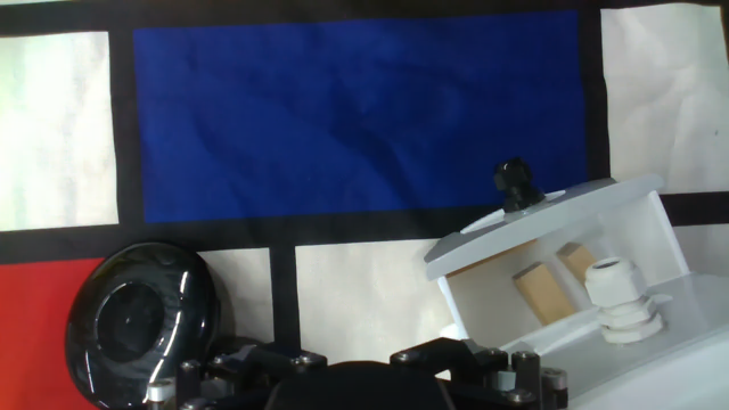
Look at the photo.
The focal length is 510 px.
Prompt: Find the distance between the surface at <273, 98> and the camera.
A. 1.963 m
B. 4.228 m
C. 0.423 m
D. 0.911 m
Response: C

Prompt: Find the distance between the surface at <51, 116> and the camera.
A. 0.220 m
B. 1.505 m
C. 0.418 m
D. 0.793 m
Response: C

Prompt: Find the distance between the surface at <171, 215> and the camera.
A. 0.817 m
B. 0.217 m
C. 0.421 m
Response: C

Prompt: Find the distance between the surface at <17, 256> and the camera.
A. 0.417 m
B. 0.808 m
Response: A

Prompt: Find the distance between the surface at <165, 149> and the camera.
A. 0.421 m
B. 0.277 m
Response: A

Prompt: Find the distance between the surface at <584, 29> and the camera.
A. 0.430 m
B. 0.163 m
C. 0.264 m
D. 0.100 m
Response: A

